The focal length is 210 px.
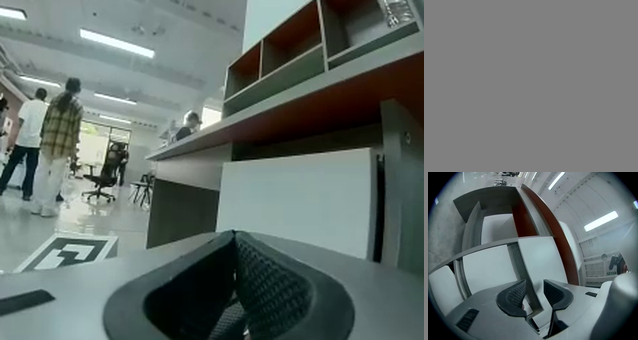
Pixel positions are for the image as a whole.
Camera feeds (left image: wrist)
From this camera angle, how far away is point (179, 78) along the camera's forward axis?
427.3cm

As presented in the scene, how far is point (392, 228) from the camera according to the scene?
0.100m

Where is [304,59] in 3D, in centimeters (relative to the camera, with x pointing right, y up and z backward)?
(28.8, 34.1, -54.4)

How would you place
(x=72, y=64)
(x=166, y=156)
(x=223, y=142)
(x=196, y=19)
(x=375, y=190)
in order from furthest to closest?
(x=72, y=64)
(x=196, y=19)
(x=166, y=156)
(x=223, y=142)
(x=375, y=190)

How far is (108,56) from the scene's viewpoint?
3677mm

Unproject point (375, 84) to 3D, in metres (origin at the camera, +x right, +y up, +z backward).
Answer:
(0.096, 0.047, -0.092)

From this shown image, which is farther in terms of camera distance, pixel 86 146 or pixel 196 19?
pixel 86 146

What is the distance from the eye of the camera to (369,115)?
0.428 ft

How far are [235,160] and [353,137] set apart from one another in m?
0.166

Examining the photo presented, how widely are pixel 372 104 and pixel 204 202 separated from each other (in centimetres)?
85.7

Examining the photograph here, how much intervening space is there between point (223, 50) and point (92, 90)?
3.365 metres

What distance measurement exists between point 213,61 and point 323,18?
11.736 ft

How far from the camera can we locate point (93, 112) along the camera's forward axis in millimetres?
4524

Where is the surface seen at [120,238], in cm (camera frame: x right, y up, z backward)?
(-92.6, -70.6, -205.5)

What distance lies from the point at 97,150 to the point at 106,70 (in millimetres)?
1841

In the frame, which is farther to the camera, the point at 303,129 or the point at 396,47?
the point at 303,129

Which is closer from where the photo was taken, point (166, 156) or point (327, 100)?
point (327, 100)

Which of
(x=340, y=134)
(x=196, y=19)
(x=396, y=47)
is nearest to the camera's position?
(x=396, y=47)

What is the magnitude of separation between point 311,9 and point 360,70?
2.348ft

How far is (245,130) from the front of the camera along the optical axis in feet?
0.758

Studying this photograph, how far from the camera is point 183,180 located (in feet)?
1.593

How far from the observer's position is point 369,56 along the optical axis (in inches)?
3.16

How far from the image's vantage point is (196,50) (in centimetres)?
330.6
